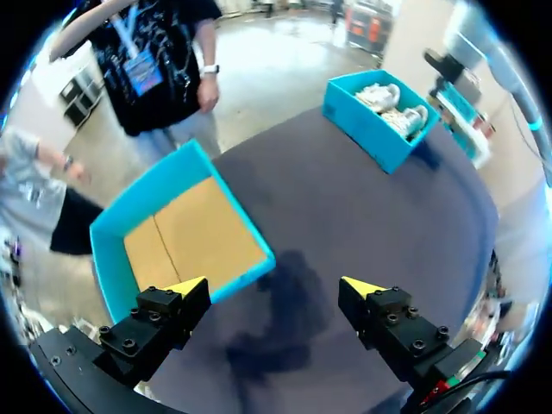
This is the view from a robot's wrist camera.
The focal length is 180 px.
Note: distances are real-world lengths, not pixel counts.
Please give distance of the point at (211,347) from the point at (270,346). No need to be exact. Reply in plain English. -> A straight line from the point at (211,347) to the point at (270,346) would be 0.14m long.
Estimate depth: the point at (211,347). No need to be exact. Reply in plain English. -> From the lens, the point at (211,347) is about 0.32m away.
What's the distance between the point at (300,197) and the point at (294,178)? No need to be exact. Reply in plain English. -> distance from the point at (300,197) to the point at (294,178) is roughly 0.06m
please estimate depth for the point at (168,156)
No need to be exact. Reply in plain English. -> From the lens, the point at (168,156) is about 0.33m away.
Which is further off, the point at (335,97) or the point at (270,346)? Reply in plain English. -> Between the point at (335,97) and the point at (270,346), the greater distance from the camera belongs to the point at (335,97).
